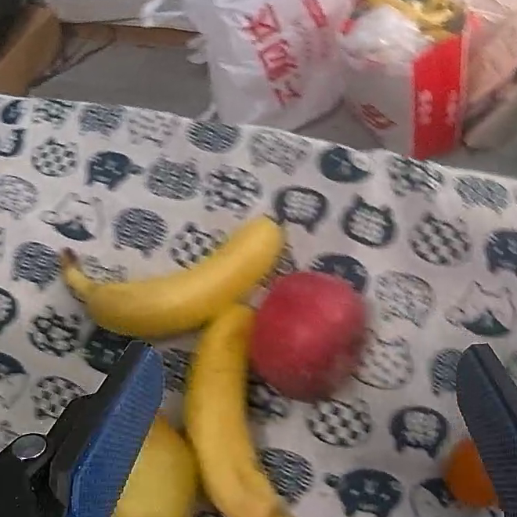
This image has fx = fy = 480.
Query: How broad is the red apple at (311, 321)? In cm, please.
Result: 6.1 cm
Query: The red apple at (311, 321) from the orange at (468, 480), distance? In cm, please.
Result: 13.0 cm
